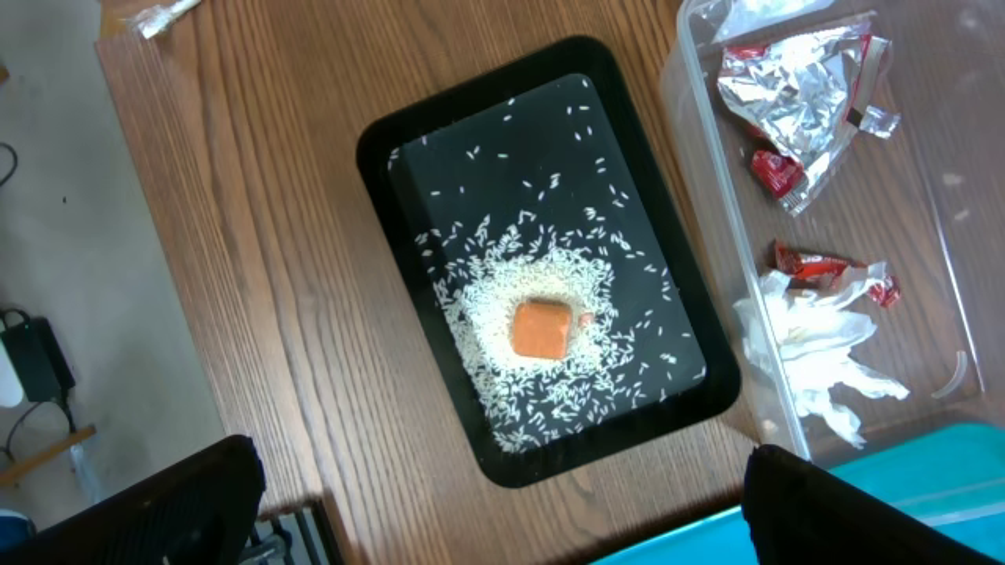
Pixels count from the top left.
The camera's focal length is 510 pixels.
> Which is the more compact object in reality, the black tray @ [577, 55] or the orange cube @ [542, 320]?
The orange cube
> Image-space vertical direction needed to move the black tray @ [577, 55] onto the orange cube @ [542, 320]: up or down?
Down
